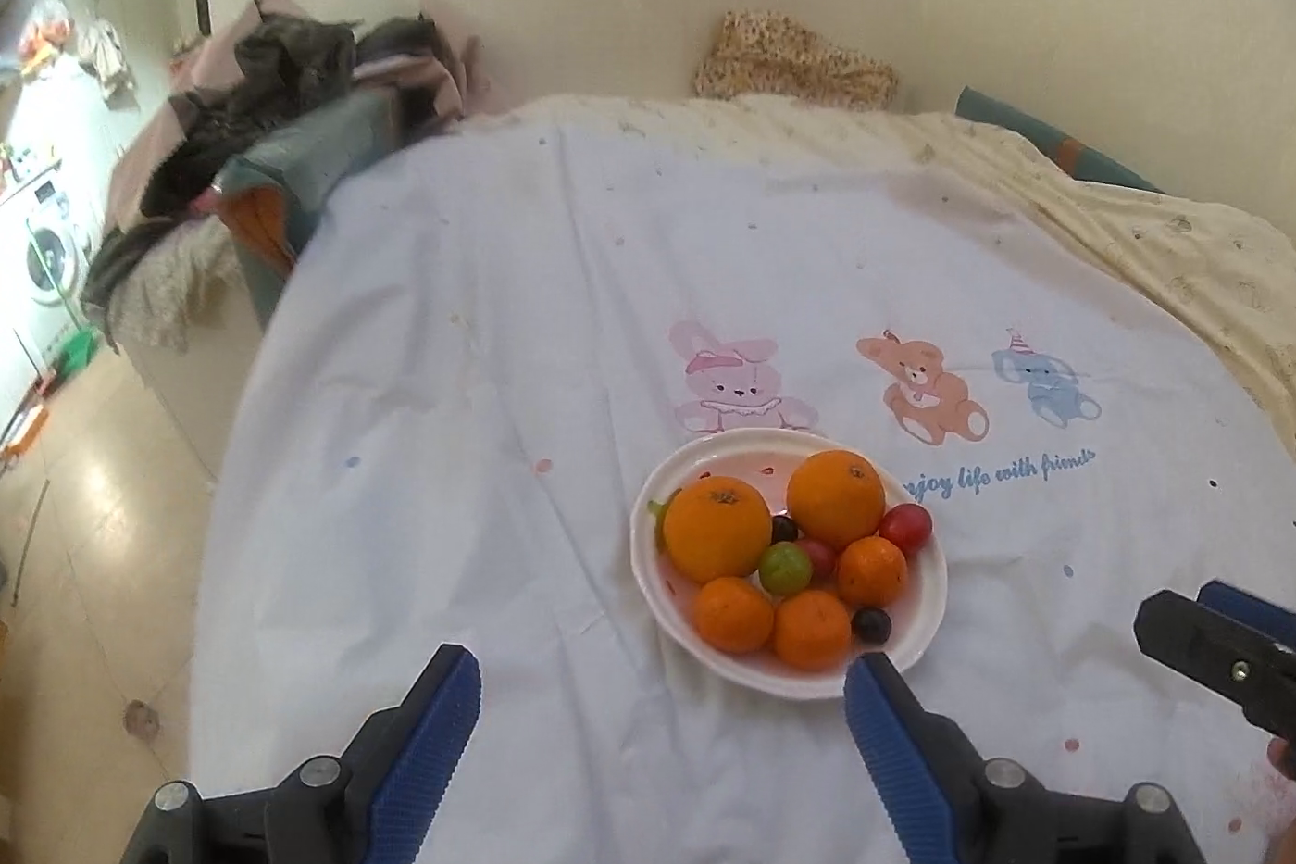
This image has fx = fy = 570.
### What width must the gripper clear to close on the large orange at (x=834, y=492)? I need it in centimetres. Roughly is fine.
around 6 cm

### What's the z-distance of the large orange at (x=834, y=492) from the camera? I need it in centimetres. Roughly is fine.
around 33 cm

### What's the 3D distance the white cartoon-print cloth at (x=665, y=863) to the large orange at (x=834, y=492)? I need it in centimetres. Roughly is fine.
around 23 cm

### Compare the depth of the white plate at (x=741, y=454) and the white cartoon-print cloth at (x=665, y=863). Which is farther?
the white plate

